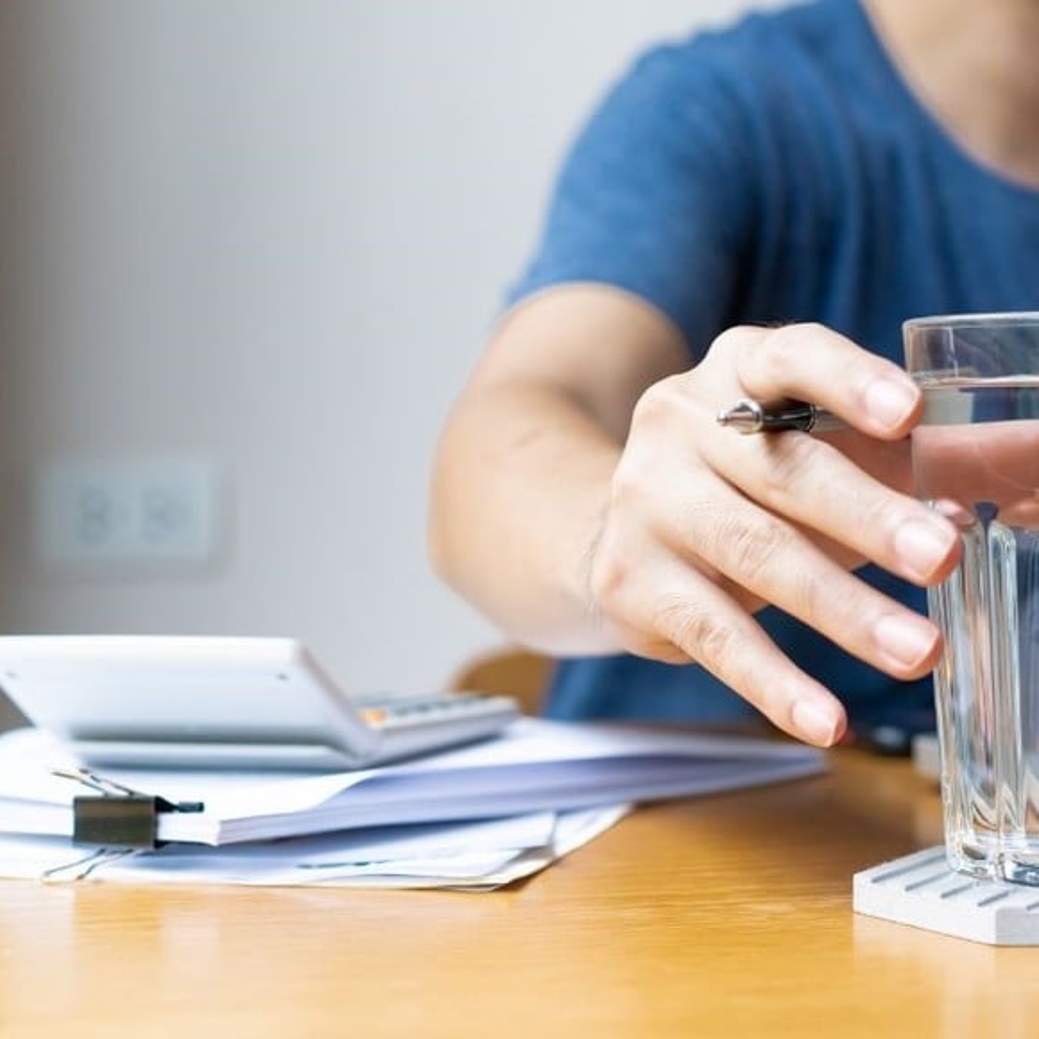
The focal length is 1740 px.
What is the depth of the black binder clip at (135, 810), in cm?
61.5
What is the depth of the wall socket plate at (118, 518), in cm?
177.1
